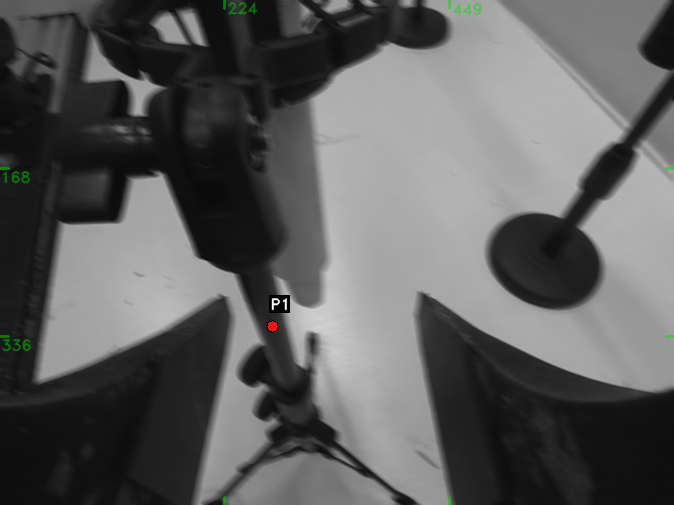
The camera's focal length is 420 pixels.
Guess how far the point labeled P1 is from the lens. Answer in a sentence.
The z-distance from the camera to the point labeled P1 is 137 mm.
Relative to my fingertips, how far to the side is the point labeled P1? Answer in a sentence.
Lining my fingers up with the point labeled P1 takes a sideways move of 16 mm left.
